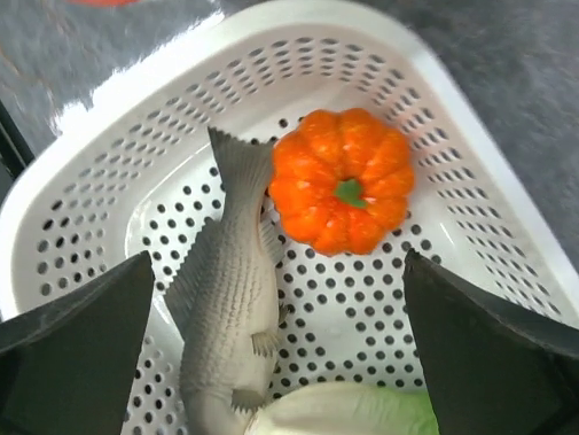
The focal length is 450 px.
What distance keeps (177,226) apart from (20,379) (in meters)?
0.219

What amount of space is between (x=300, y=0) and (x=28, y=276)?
0.610 feet

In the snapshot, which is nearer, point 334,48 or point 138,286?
point 138,286

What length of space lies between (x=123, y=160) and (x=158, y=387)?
0.458 ft

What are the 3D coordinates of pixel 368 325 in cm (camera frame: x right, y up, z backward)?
(5.2, -7.0, -29.6)

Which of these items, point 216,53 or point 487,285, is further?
point 487,285

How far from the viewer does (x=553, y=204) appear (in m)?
0.282

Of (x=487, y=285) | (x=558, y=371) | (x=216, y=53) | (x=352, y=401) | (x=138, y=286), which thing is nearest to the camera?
(x=558, y=371)

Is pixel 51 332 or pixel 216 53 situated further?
pixel 216 53

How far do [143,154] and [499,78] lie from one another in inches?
8.51

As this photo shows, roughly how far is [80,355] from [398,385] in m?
0.252

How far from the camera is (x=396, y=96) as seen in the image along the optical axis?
227mm

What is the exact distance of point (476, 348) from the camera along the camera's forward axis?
9.6 cm

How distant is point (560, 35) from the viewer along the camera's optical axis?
264 millimetres

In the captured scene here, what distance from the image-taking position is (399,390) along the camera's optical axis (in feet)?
0.993

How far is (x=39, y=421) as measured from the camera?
0.079 metres

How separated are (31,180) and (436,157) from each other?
7.91 inches

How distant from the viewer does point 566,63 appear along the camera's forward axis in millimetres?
267

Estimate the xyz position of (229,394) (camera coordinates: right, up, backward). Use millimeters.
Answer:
(-35, -102, -262)

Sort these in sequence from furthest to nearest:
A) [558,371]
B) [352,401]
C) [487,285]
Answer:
[487,285], [352,401], [558,371]

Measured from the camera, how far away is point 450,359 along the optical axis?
111mm

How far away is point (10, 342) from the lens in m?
0.079

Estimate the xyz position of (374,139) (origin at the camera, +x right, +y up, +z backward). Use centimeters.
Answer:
(4.3, 3.9, -22.5)
